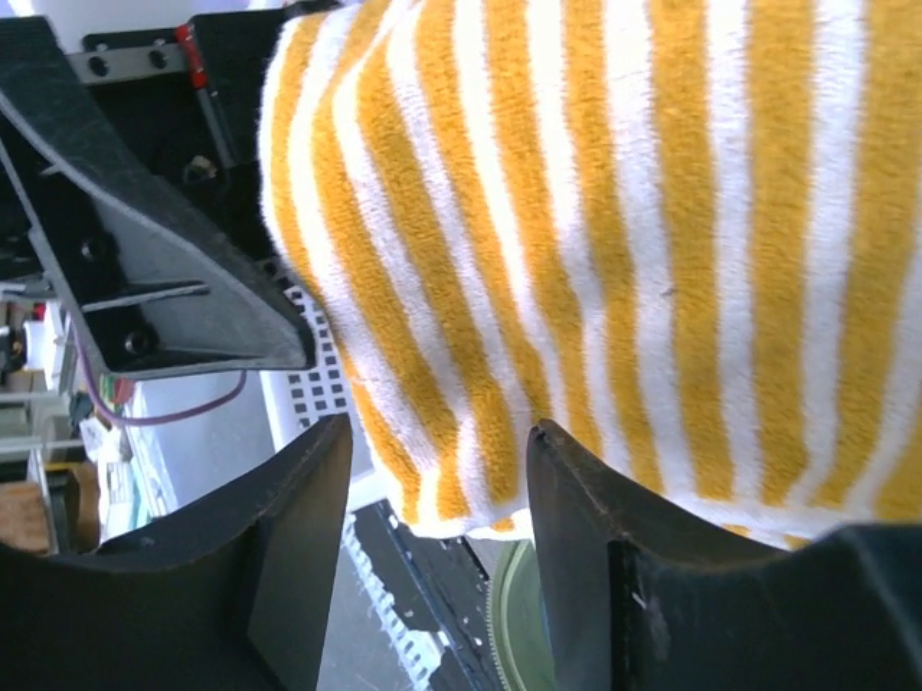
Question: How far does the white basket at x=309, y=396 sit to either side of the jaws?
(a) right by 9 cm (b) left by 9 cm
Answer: (b)

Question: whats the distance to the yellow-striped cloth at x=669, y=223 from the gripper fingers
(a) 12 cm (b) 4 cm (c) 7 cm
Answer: (c)

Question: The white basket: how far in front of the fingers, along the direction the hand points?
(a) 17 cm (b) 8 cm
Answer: (a)

